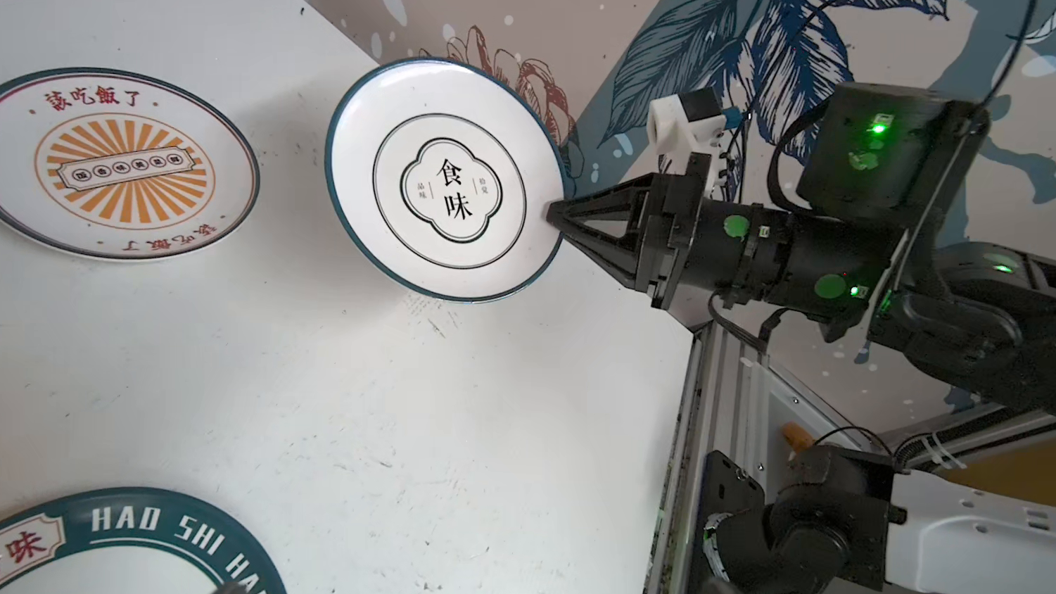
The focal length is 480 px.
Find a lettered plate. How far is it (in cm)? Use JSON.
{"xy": [444, 177], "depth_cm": 34.5}
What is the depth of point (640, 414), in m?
0.490
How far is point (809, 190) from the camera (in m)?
0.273
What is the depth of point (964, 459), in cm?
58.7
